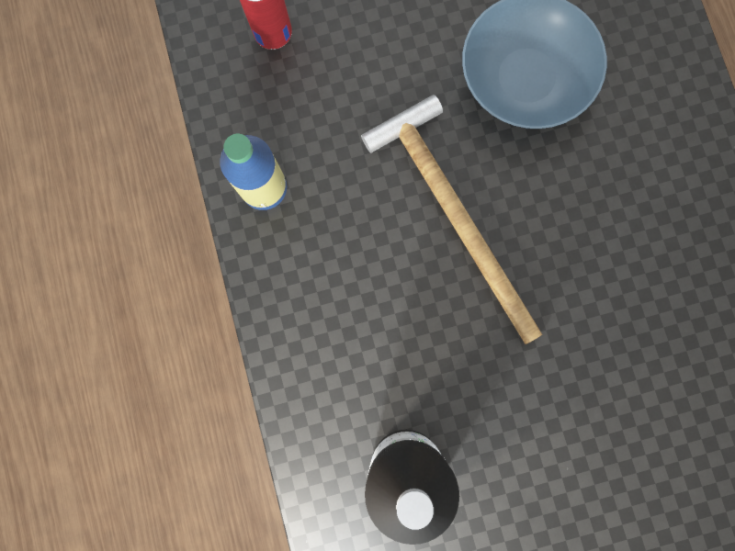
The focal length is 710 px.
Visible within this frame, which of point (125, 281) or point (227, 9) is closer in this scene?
point (227, 9)

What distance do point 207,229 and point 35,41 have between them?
691 mm

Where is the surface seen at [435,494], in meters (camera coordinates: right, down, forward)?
(0.059, 0.190, 0.614)

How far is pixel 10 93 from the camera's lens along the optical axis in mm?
1843

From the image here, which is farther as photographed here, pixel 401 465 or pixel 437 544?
pixel 437 544

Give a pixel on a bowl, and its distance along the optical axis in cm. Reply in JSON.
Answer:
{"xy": [534, 61], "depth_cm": 95.6}

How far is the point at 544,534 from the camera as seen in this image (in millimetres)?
871

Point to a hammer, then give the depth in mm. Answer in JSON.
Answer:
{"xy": [452, 206], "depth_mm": 909}

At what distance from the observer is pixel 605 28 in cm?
96.4

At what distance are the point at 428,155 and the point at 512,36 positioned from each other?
0.677 feet

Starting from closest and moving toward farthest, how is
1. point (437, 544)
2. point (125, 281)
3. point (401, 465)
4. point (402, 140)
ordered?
point (401, 465), point (437, 544), point (402, 140), point (125, 281)

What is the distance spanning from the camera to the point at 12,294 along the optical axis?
5.790 feet

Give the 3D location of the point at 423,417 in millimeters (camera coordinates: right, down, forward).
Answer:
(70, 179, 896)

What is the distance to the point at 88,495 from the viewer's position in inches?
66.43

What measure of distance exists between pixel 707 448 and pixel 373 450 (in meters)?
0.415

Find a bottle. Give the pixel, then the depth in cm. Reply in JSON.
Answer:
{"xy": [411, 489], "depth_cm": 59.8}

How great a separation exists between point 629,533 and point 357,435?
35.3 centimetres

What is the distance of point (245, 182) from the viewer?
822 millimetres

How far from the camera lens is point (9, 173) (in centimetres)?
181.1

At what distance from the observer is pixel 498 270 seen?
2.940 feet
